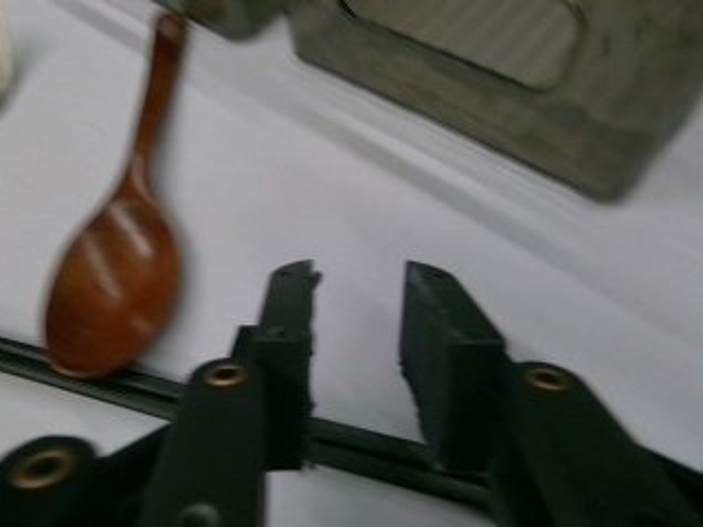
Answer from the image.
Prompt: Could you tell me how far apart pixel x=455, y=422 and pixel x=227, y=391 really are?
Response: Estimated: 3.4 centimetres.

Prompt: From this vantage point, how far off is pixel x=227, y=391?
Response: 6.5 centimetres from the camera.

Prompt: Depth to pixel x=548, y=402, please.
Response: Close to 6.5 centimetres.

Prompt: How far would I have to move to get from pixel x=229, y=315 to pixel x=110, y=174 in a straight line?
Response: The distance is about 8.4 centimetres.

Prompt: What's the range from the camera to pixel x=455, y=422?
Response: Roughly 7.4 centimetres.

